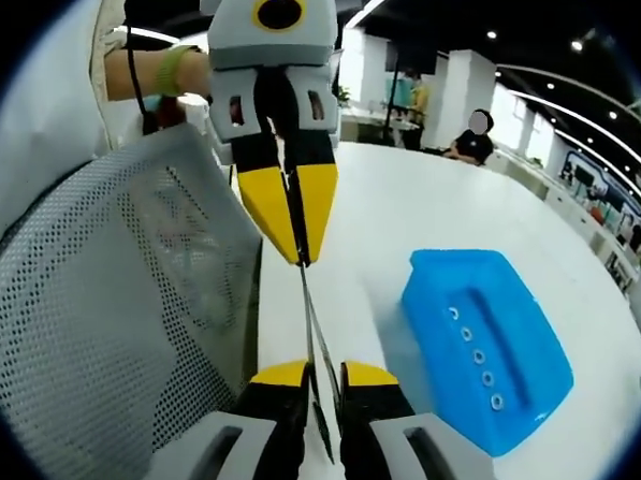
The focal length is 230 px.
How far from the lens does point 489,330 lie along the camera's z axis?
16.5 cm

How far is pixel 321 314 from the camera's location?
0.595 feet

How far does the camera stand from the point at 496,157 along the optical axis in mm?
2158

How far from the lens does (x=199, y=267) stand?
16.9cm

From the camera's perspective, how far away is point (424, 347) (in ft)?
0.489

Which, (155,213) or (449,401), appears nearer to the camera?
(449,401)

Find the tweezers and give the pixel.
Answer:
[308, 323]

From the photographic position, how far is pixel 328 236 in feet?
0.886

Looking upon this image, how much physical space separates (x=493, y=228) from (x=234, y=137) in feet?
1.470

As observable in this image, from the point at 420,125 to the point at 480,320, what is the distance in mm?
2611

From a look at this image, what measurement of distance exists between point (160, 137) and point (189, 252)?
4.12 inches

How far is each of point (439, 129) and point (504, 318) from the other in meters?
4.404

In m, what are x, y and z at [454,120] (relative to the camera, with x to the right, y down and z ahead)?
(2.242, -2.047, 2.951)

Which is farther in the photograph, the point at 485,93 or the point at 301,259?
the point at 485,93

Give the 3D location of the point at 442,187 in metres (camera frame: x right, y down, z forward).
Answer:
(0.289, -0.128, 0.473)

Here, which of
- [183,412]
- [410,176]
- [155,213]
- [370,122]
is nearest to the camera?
[183,412]

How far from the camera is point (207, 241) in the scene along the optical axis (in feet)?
0.606

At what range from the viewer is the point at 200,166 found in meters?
0.186
